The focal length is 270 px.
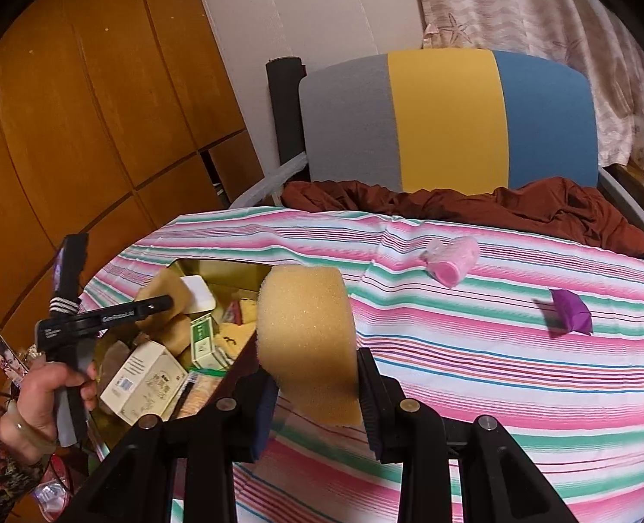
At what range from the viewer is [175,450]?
57mm

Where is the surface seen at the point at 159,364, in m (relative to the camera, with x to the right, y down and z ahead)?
(-0.171, 0.105, 0.224)

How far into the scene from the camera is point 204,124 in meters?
1.10

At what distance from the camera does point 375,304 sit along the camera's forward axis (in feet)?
0.98

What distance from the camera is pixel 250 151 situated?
1.41 m

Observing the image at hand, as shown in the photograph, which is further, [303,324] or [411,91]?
[411,91]

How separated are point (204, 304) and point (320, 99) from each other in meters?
0.89

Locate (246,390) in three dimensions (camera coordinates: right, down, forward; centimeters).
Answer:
(-2.7, 4.6, 8.5)

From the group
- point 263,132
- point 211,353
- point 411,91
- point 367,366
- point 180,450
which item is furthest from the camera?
point 263,132

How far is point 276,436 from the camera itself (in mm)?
191

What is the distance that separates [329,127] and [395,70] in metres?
0.33

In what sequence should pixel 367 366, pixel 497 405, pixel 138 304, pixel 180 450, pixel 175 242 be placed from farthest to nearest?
1. pixel 175 242
2. pixel 138 304
3. pixel 497 405
4. pixel 367 366
5. pixel 180 450

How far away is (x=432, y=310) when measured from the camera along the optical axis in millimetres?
261

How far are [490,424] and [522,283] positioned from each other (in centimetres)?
27.4

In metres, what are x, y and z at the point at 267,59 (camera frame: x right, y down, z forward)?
(-0.262, -1.030, 1.037)

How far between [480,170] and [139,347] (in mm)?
957

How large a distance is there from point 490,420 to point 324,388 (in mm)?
67

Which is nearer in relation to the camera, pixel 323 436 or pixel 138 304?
pixel 323 436

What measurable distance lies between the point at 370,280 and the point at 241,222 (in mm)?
364

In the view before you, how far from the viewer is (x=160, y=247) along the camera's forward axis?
2.128 feet

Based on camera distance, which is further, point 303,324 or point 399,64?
point 399,64

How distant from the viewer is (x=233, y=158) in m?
1.30

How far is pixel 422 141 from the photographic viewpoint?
0.77 metres
